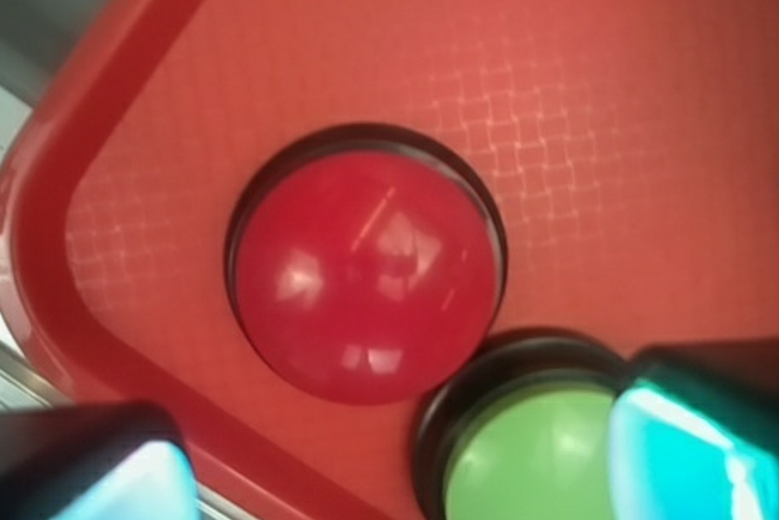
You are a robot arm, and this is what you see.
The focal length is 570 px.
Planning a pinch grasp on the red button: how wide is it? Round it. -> 7 cm
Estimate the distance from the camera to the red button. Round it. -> 15 cm
